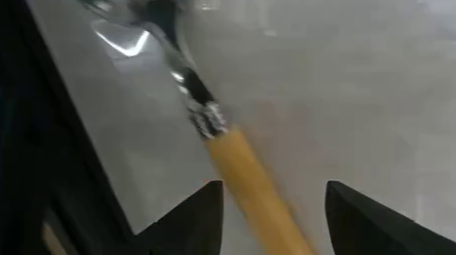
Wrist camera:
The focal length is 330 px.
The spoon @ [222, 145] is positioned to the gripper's left.
